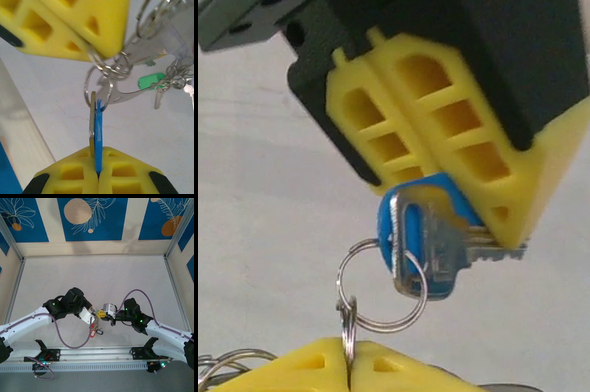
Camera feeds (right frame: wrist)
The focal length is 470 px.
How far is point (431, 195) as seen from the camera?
0.107m

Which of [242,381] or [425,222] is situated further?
[425,222]

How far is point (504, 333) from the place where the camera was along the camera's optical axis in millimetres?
314

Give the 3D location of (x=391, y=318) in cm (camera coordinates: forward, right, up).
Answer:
(30.3, -0.2, -7.9)

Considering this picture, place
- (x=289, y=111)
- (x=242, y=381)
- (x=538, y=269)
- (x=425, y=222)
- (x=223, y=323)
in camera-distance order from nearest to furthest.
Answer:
(x=242, y=381) < (x=425, y=222) < (x=223, y=323) < (x=538, y=269) < (x=289, y=111)

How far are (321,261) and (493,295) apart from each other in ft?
0.402

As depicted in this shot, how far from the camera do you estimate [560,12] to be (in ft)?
0.352

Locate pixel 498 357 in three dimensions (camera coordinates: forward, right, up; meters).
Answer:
(0.298, 0.064, -0.100)

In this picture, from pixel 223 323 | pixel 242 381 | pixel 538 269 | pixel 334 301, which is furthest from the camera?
pixel 538 269

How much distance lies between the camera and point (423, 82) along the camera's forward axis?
3.97 inches

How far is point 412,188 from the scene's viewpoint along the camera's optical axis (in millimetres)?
103

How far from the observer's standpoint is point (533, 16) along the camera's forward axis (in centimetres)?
9.8

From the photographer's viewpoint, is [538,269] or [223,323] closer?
[223,323]

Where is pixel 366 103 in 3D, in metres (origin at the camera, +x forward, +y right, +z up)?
(0.114, -0.007, 0.022)

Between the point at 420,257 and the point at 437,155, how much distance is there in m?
0.024

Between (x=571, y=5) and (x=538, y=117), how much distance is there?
0.116 ft

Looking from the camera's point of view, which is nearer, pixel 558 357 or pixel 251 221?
pixel 558 357

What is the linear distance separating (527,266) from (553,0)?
0.933 feet

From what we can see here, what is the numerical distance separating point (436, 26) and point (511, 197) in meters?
0.042

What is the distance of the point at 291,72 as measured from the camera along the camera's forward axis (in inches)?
4.53

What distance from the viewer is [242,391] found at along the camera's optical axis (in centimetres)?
6.9

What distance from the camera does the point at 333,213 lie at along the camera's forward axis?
0.365 meters
